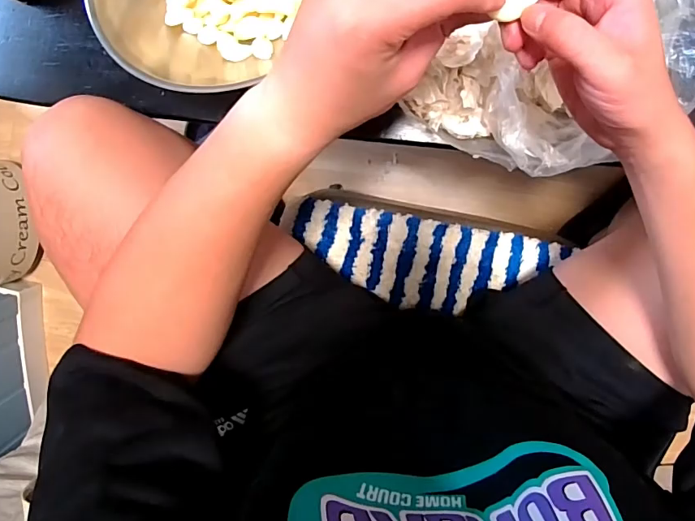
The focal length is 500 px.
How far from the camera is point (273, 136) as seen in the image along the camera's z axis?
9.67 inches

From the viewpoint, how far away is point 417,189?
0.798m

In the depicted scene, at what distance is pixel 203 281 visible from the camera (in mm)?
279

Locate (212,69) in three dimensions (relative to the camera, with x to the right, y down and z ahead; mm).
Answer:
(-125, -168, 413)

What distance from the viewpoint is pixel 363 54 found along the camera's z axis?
7.76 inches

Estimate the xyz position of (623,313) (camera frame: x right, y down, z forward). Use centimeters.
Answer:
(21.8, 4.5, 35.4)

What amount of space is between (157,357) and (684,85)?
421mm

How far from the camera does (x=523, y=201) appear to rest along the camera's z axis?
0.772 m

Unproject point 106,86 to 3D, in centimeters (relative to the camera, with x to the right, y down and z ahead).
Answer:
(-23.2, -15.8, 41.1)

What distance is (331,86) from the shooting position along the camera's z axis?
217mm

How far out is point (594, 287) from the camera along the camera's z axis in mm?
393

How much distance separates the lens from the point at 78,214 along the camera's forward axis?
320 mm

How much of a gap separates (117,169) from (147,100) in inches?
5.32

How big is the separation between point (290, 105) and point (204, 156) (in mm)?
64

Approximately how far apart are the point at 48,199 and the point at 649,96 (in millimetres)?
386

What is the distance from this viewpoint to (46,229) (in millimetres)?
330
